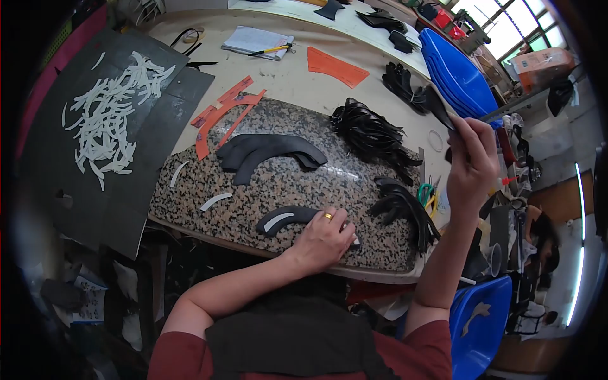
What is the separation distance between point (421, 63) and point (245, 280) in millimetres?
888

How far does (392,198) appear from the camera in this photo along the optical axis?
443mm

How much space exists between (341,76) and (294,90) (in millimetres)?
177

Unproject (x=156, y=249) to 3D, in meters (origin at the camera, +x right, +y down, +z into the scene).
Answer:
(-0.720, 0.271, 0.665)

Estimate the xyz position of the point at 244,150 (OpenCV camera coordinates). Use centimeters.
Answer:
(-13.7, -8.4, 37.7)

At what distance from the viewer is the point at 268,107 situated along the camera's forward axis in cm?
43.3

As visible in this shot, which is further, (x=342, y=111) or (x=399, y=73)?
(x=399, y=73)

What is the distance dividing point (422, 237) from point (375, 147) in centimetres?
25.8

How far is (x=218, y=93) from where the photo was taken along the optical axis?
42.2 cm

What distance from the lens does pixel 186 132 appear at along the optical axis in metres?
0.380

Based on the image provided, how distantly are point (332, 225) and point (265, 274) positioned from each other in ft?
0.463

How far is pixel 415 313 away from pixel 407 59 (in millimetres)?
766

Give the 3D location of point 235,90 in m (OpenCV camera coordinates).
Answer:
(-0.199, -0.263, 0.433)

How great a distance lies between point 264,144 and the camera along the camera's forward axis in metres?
0.391

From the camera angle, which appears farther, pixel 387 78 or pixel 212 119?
pixel 387 78

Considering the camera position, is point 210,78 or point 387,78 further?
point 387,78

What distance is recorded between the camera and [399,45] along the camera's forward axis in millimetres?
504

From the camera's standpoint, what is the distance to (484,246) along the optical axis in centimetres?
53.6

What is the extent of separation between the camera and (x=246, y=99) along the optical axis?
0.422 meters

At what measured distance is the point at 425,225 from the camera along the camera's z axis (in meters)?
0.442

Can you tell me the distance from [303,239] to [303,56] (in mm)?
548
